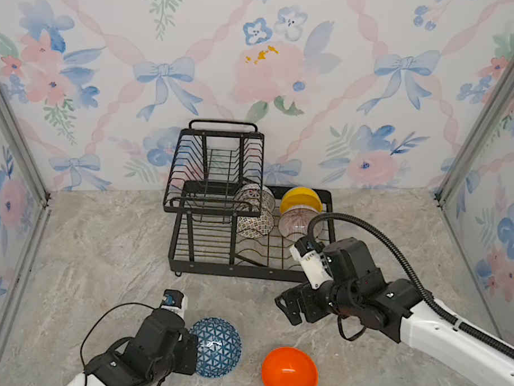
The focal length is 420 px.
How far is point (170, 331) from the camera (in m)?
0.640
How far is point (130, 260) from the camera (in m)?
1.080
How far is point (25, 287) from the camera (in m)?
1.053
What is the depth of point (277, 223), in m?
1.079
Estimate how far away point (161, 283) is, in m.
1.039
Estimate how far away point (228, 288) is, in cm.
103.3
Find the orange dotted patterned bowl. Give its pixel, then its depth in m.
(261, 225), 1.122 m
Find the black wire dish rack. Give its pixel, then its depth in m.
(226, 223), 0.903 m
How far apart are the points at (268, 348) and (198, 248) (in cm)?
32.4
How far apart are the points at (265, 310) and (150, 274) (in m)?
0.300
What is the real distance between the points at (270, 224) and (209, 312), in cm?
27.9
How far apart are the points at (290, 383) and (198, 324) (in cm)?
21.7
